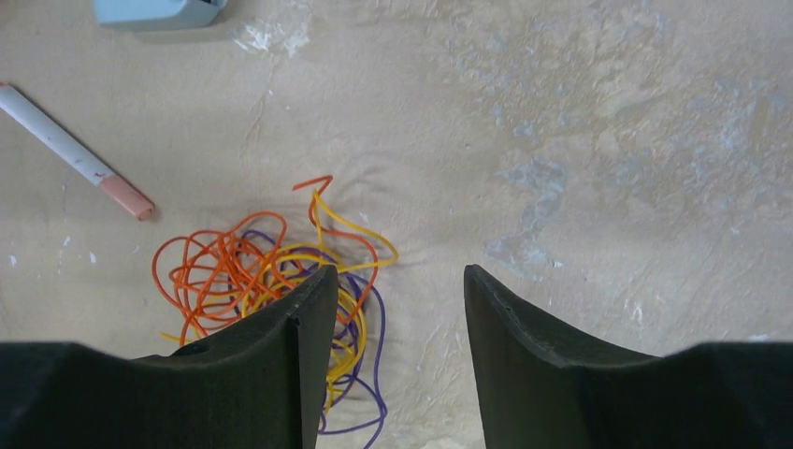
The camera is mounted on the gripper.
1. Would shifting the gripper slightly rightward, as seen by the camera, bring it nearer to the marker at column 25, row 112?
no
2. If this photo were printed on thin paper, held up to a light and viewed from the back, on which side would the pink cap at column 117, row 187 be: right or left?
right
